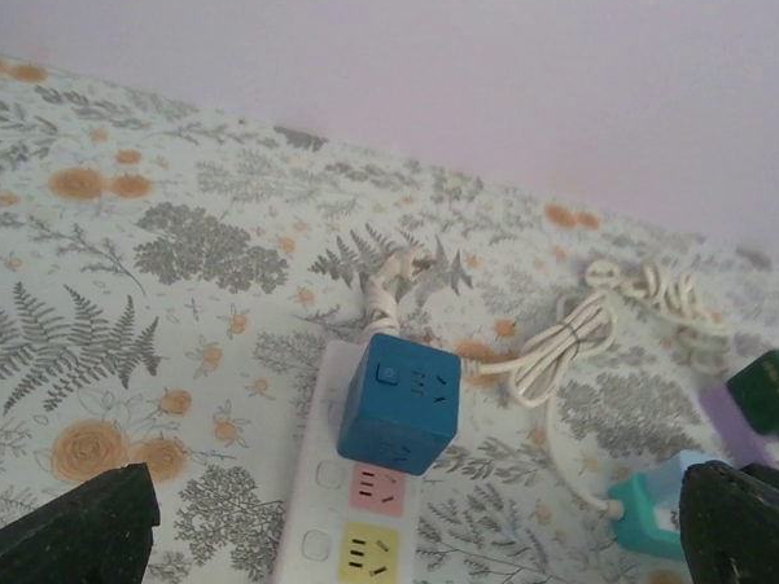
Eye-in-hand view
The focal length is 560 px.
<question>Camera distance of the blue plug at (398, 429) in inches?</question>
<answer>12.5 in</answer>
<question>How far do I shift left or right to line up with the blue plug at (398, 429) in inches?</question>
<answer>0.3 in left</answer>
